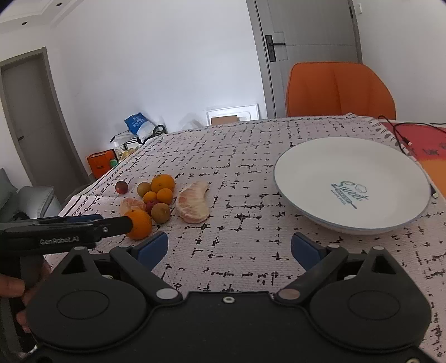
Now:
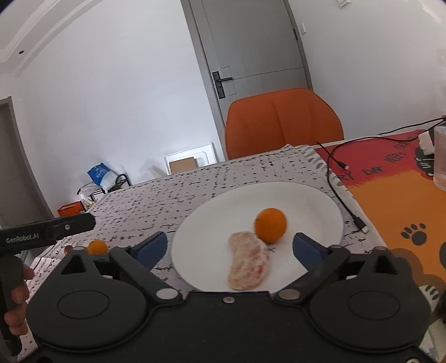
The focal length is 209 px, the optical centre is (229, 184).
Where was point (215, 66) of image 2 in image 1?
[268, 30]
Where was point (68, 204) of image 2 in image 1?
[99, 152]
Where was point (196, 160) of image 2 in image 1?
[239, 118]
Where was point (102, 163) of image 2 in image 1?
[140, 113]
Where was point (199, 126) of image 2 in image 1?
[246, 86]
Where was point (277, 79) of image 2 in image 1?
[329, 52]
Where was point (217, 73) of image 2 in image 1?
[269, 36]
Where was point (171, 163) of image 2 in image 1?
[212, 119]
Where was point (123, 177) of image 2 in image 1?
[161, 128]
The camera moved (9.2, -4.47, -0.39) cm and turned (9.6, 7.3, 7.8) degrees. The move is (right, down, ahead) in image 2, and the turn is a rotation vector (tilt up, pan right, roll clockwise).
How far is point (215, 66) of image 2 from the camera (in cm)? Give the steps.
In image 1: (268, 30)
Lens distortion: too large to triangulate
Depth by eye ≈ 150.8 cm
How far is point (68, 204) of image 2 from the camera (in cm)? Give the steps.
In image 1: (99, 152)
Lens distortion: too large to triangulate
Depth by eye ≈ 211.2 cm
